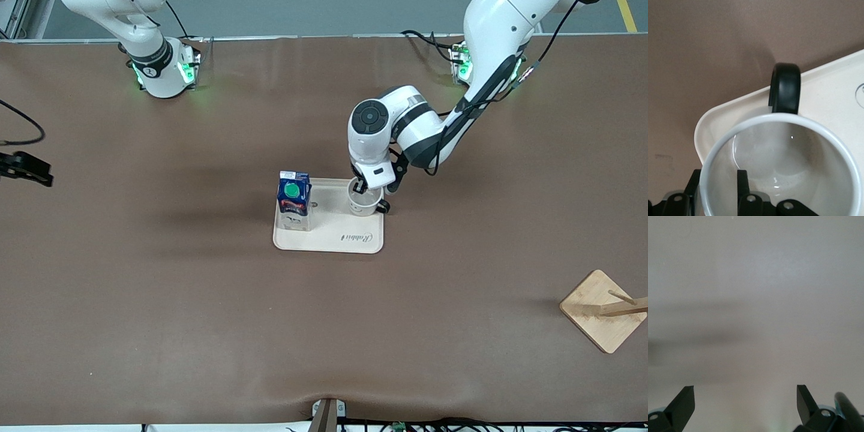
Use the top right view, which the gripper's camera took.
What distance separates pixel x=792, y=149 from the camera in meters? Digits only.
0.202
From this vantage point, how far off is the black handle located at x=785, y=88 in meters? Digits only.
0.131
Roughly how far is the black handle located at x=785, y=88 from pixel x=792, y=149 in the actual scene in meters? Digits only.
0.089
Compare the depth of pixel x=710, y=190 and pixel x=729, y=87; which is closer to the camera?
pixel x=710, y=190
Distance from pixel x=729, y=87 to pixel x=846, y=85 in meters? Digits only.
0.108
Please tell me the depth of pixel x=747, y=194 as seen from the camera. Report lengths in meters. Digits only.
0.122
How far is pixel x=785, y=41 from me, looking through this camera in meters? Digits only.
0.202
